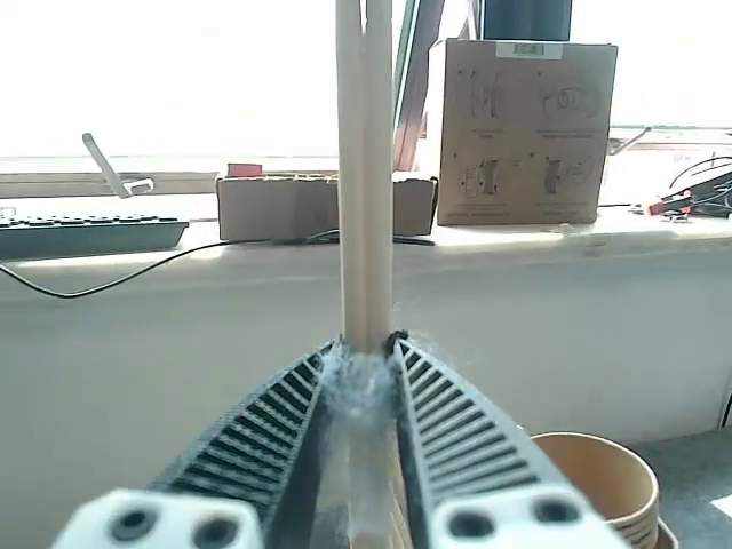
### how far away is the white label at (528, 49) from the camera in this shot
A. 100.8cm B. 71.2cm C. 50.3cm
C

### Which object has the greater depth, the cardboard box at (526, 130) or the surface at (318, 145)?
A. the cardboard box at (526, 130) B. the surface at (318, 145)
B

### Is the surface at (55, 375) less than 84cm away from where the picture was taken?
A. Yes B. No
A

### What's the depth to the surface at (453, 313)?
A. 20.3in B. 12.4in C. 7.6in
A

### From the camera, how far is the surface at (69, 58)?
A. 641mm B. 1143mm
A

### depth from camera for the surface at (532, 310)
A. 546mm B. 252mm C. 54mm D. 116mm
A

